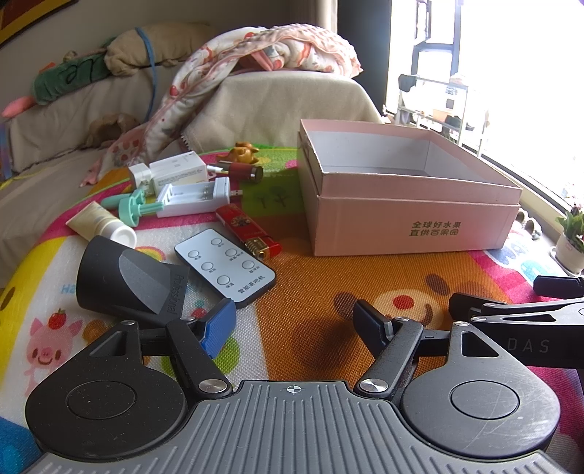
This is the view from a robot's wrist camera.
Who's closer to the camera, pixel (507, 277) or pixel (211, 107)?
pixel (507, 277)
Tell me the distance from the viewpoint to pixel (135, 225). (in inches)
9.3 inches
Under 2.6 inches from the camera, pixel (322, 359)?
no
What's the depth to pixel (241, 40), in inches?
18.0 inches
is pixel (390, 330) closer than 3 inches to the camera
no
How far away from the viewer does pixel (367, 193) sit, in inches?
7.1 inches
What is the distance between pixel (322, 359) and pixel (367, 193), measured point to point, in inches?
4.4 inches
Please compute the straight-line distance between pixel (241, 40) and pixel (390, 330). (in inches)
23.7 inches
